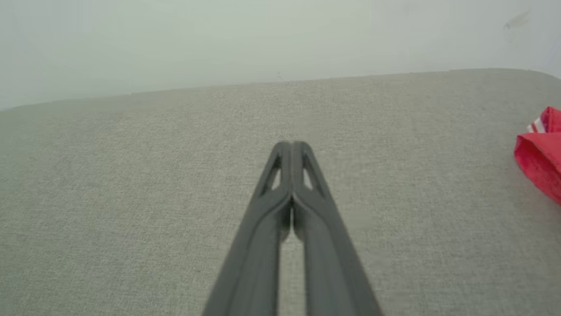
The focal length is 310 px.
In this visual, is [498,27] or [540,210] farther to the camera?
[498,27]

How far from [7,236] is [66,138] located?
17.7 cm

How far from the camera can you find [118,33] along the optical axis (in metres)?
0.663

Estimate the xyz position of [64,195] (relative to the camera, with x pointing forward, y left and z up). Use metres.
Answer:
(0.335, 0.236, -0.041)

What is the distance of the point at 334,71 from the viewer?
2.133 ft

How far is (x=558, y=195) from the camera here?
0.799 feet

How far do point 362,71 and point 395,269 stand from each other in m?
0.505

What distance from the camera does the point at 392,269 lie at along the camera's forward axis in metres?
0.228

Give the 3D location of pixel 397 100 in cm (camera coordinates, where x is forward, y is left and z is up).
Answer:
(39.7, -15.7, 7.7)

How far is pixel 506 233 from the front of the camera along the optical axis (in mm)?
233

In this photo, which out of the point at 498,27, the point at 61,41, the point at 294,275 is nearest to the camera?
the point at 294,275

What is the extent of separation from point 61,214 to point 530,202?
17.47 inches

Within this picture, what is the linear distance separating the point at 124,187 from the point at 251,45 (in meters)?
0.427

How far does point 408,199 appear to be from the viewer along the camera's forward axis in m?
0.268

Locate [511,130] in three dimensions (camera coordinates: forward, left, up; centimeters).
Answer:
(32.1, -25.6, 3.1)

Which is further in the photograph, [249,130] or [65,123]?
[65,123]

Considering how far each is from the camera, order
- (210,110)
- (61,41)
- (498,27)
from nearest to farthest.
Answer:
(210,110) → (498,27) → (61,41)

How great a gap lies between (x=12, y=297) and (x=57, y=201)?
103 millimetres

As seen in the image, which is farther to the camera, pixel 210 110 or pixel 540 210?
pixel 210 110

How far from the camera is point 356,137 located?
341 millimetres

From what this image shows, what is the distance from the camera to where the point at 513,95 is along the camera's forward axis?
1.231 ft

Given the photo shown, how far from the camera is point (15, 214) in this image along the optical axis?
12.80 inches

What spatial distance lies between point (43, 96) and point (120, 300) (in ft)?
2.721
